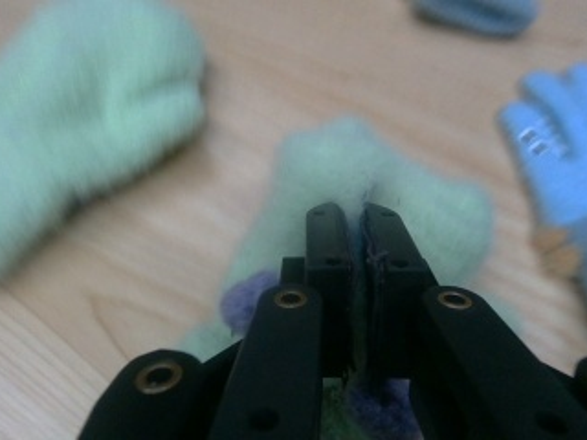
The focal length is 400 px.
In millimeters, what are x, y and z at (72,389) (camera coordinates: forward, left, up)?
(107, 58, -45)

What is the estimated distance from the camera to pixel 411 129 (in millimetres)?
160

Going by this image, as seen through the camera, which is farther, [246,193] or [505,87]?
[505,87]

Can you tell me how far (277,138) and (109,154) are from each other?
0.060m

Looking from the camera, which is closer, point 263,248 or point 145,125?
point 263,248

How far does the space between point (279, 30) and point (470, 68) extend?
91 millimetres

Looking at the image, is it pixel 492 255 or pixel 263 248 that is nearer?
pixel 263 248

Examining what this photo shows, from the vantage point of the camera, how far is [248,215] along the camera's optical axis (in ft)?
0.446

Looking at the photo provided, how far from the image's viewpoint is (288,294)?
7.1cm

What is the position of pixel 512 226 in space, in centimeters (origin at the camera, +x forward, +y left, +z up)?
(13.8, -7.8, -0.2)

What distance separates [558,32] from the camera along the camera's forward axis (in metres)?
0.201

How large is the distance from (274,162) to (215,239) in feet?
0.120

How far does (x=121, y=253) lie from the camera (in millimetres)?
127

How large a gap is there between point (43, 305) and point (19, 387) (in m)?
0.022

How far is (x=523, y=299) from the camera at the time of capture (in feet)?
0.410

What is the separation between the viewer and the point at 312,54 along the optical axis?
0.594 feet

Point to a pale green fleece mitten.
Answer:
[380,184]

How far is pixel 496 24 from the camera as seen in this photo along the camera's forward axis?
18.5 centimetres
